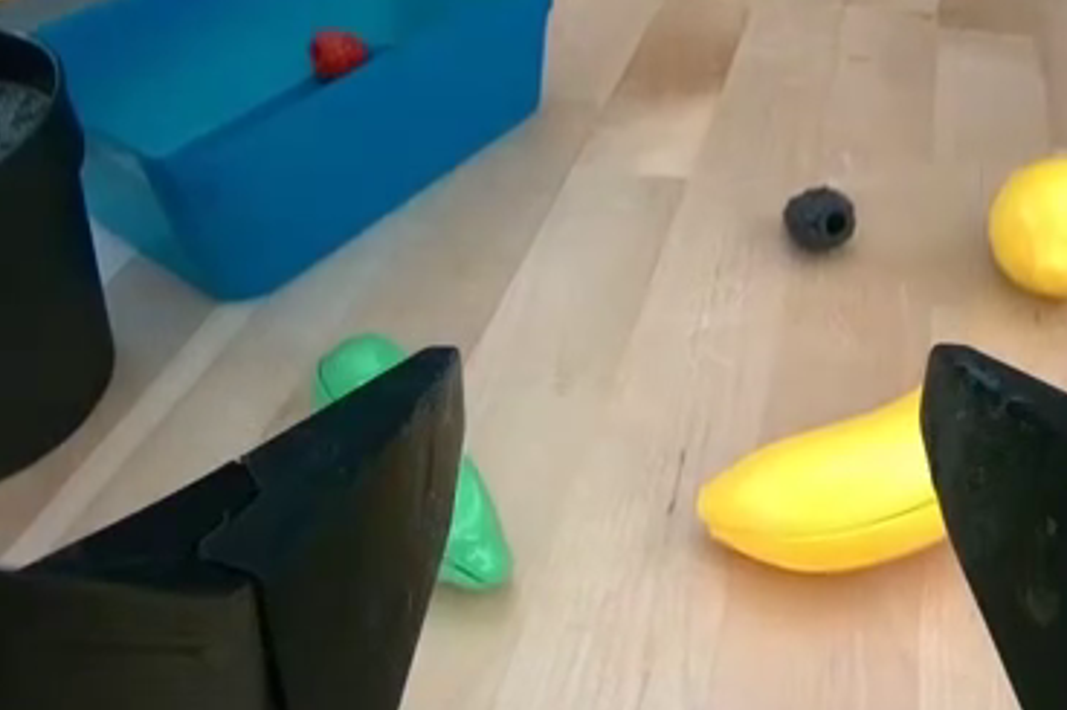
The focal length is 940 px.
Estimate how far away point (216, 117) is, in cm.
41.3
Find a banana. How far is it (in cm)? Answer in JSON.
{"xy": [821, 508], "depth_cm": 22.3}
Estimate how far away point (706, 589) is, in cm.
23.4
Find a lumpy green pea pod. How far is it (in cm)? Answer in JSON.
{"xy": [474, 569], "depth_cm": 22.4}
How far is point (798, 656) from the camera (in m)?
0.219
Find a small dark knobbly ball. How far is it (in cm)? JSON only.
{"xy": [821, 218], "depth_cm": 32.3}
